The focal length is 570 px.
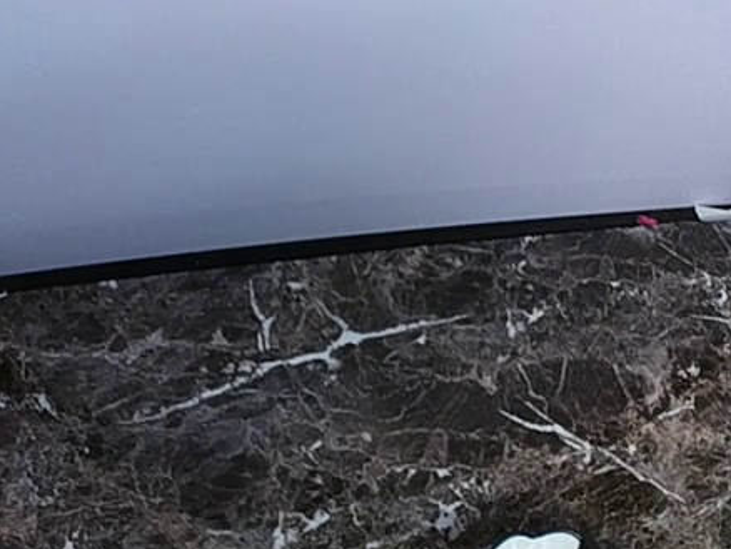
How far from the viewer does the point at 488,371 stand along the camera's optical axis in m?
0.445

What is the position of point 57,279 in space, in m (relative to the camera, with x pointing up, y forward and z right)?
(-0.004, 0.474, -0.282)

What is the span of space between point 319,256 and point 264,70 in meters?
0.179

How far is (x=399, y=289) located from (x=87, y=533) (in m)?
0.316

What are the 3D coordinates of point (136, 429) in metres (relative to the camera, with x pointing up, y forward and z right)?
(-0.116, 0.396, -0.172)

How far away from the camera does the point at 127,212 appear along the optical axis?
18.26 inches

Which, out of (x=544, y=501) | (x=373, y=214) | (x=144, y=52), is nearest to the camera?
(x=144, y=52)

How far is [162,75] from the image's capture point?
37.3 centimetres

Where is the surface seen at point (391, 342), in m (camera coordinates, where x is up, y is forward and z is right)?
(-0.055, 0.455, 0.021)

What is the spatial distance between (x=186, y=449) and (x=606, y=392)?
0.333 meters

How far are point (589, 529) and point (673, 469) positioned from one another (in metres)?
0.093

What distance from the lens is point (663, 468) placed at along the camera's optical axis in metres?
0.396

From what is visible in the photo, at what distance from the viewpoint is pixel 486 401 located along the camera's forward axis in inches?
16.87

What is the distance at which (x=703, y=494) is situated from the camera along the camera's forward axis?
38.2 centimetres

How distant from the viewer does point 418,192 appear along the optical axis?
1.675 feet

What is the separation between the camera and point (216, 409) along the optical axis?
1.349 feet

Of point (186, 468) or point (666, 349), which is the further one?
point (666, 349)

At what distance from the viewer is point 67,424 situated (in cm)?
39.2

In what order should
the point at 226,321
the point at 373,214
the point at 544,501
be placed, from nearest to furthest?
the point at 544,501, the point at 226,321, the point at 373,214

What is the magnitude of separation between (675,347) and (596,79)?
0.813ft

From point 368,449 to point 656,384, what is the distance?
25.3 cm

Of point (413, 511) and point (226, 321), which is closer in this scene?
point (413, 511)
